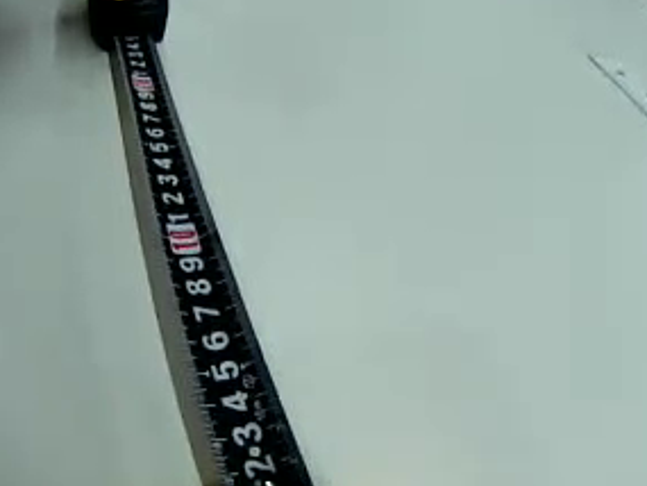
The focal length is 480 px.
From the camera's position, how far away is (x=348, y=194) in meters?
0.204

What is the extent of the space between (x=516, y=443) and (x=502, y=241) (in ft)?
0.300

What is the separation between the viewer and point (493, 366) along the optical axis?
0.549ft

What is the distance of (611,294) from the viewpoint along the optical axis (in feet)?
0.666

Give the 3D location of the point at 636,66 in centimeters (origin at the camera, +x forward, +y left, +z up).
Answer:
(41.5, -34.2, 19.5)

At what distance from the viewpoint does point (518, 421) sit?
0.511 ft

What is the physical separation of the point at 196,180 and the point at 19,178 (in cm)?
8.3

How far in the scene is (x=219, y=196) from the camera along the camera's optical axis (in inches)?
7.48

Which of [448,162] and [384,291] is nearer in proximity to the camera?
[384,291]

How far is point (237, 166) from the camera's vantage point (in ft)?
0.662

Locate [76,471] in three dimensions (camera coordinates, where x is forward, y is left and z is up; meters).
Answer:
(0.117, 0.073, -0.068)

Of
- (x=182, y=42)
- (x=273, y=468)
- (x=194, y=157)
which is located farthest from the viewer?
(x=182, y=42)

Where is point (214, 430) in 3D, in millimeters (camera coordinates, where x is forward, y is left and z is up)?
(117, 28, -49)

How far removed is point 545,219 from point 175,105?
0.627 ft

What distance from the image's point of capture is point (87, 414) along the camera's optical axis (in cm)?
12.8

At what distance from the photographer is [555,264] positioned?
20.5 centimetres

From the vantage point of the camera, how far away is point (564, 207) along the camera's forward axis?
232mm

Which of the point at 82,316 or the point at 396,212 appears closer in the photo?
the point at 82,316

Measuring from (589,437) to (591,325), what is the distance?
0.173 feet

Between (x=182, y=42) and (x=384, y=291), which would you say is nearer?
(x=384, y=291)

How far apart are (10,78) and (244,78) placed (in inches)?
5.33

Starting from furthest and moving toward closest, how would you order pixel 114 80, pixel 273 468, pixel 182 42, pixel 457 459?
pixel 182 42, pixel 114 80, pixel 457 459, pixel 273 468

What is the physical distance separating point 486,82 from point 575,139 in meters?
0.069
